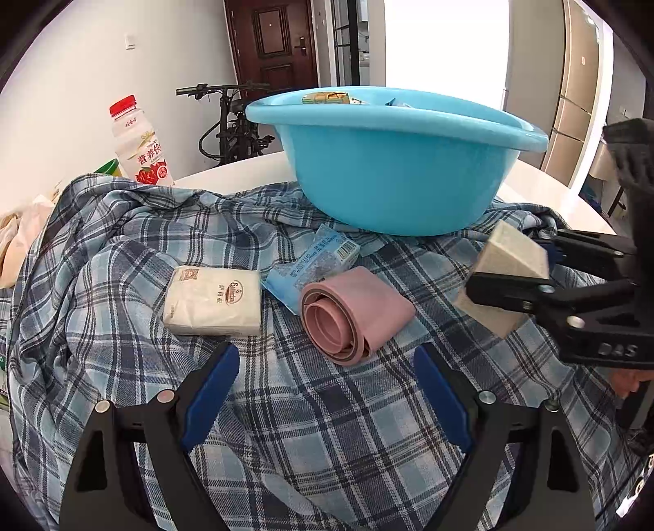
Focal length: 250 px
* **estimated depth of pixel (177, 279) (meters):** 0.17
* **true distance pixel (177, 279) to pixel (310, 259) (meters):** 0.11
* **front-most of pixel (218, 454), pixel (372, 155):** pixel (218, 454)
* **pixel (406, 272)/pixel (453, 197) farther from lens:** pixel (406, 272)
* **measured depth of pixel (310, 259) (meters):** 0.19
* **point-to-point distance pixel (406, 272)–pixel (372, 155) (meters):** 0.10
